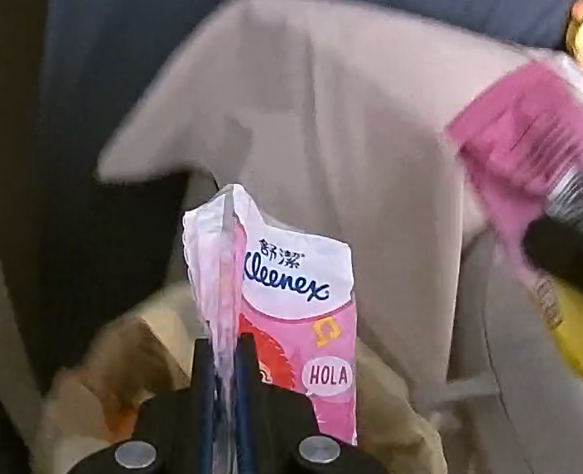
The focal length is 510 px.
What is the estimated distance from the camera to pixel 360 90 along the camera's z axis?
0.322 metres

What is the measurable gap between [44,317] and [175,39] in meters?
0.378

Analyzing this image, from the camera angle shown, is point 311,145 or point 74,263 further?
point 74,263

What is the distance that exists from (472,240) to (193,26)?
29.8 centimetres

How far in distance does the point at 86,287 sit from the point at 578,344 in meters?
0.547

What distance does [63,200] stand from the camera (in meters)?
0.469

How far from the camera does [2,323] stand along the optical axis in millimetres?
833

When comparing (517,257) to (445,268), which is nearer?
(517,257)

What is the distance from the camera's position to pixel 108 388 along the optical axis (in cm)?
25.3

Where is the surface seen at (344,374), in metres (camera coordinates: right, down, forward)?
(0.016, 0.040, 0.145)

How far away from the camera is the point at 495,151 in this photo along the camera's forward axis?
0.510 ft

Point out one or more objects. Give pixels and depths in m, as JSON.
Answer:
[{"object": "trash bag", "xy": [98, 392], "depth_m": 0.244}]

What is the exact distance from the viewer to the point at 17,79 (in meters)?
0.475

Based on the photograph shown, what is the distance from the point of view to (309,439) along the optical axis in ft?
0.271

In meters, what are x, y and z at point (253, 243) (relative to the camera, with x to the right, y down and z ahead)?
(-0.011, 0.002, 0.148)

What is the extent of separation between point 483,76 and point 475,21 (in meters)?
0.322

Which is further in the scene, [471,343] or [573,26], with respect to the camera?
[573,26]

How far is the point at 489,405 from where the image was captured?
0.301 metres
